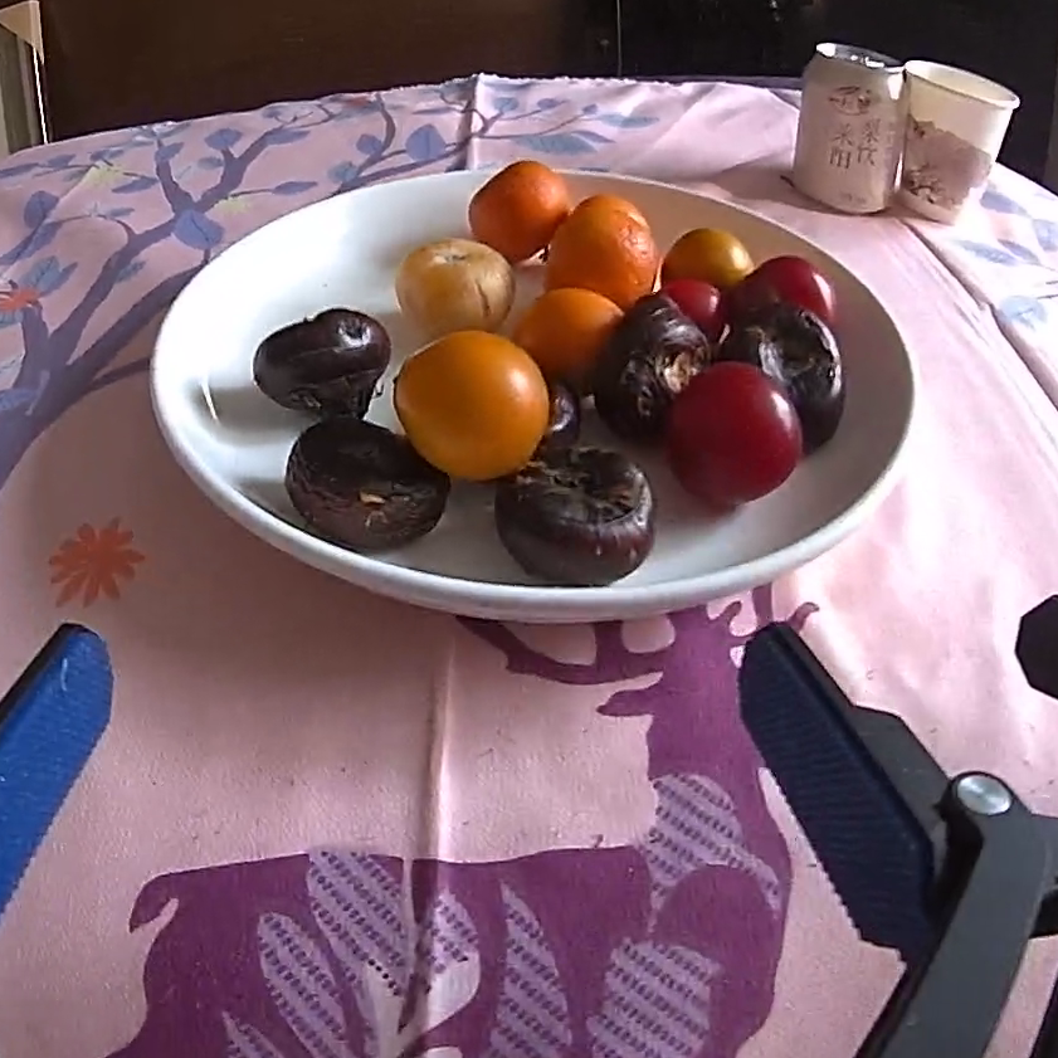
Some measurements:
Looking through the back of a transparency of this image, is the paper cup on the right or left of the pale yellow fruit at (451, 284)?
left
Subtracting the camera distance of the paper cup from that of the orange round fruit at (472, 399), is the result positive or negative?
negative
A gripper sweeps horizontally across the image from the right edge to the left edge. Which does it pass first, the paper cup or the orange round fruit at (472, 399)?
the paper cup
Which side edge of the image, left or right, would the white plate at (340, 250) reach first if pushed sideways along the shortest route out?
left
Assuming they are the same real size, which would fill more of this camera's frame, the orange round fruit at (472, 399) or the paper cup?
the orange round fruit
